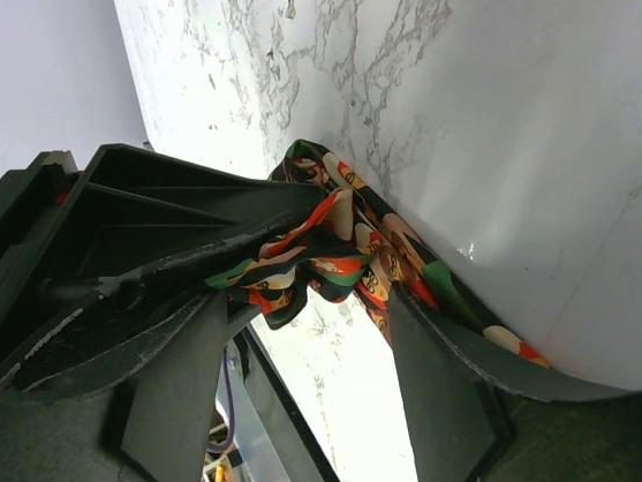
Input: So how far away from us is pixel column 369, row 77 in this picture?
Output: 13 centimetres
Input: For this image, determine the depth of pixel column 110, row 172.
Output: 16 centimetres
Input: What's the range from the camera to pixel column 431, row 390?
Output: 10 centimetres
